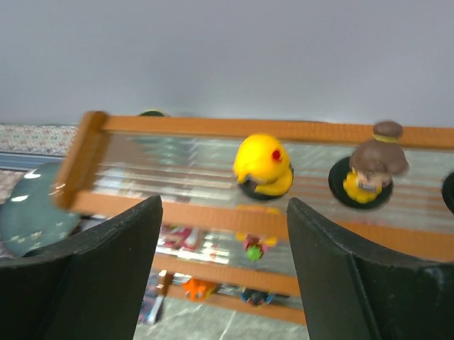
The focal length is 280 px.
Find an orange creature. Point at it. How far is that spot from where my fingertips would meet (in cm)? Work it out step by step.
Where the fingertips would meet: pixel (222, 203), depth ≈ 14.9 cm
Orange creature: pixel (199, 290), depth ≈ 40.9 cm
Forward = object depth − fingertip depth = 40.9 − 14.9 = 26.0 cm
Right of the fingertips ≈ -4.3 cm
Down from the fingertips ≈ 16.1 cm
Straight-line distance = √(forward² + right² + down²) = √(26.0² + (-4.3)² + 16.1²) = 30.9 cm
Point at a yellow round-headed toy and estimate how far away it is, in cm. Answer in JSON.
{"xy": [262, 166], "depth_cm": 17.7}
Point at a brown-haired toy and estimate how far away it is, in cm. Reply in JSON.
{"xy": [360, 178], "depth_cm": 18.6}
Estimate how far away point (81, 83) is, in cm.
55.4
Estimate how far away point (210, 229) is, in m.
0.23
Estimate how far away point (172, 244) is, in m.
0.34
